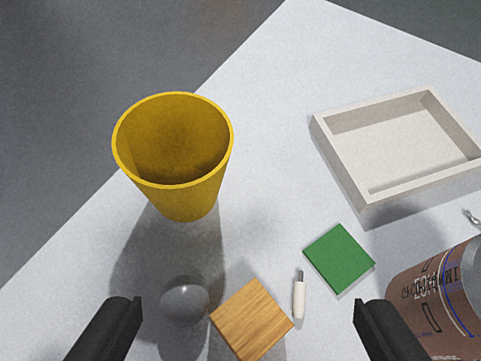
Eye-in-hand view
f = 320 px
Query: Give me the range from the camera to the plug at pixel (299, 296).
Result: 26.7 centimetres
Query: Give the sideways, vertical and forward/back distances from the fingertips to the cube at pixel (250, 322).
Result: right by 0.3 centimetres, down by 8.0 centimetres, forward by 9.4 centimetres
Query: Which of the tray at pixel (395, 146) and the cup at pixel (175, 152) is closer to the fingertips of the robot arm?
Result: the cup
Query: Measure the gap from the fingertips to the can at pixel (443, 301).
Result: 15.4 centimetres
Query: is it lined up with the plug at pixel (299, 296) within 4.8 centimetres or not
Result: no
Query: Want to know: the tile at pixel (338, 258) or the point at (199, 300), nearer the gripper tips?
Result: the point at (199, 300)
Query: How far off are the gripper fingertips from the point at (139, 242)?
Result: 20.3 centimetres
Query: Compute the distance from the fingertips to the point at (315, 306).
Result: 18.2 centimetres
